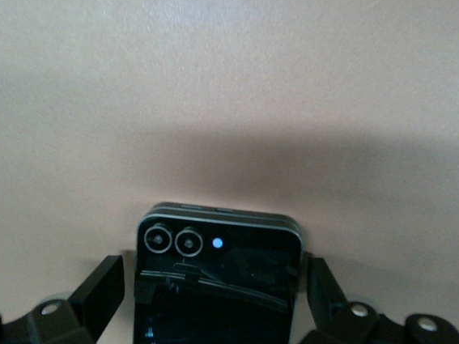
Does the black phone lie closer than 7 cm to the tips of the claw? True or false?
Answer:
true
